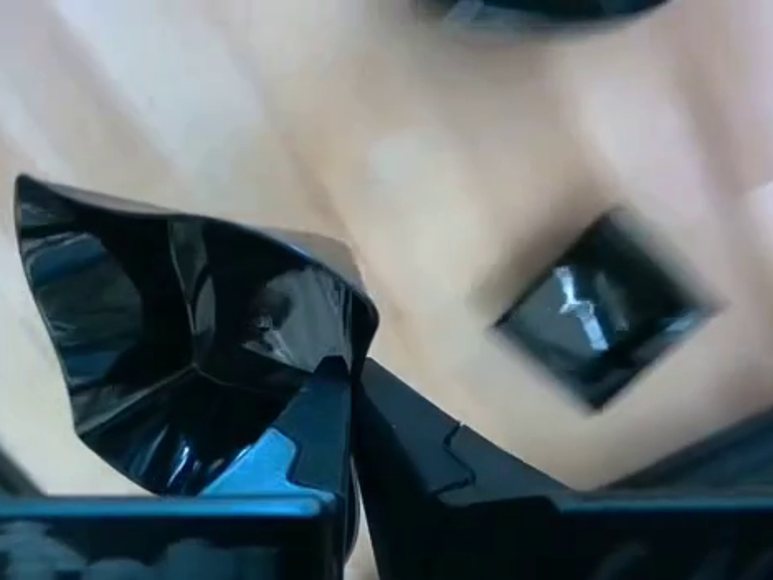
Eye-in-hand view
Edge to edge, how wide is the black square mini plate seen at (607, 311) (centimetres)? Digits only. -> 5.5
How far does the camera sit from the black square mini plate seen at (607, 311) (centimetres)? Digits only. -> 19.9
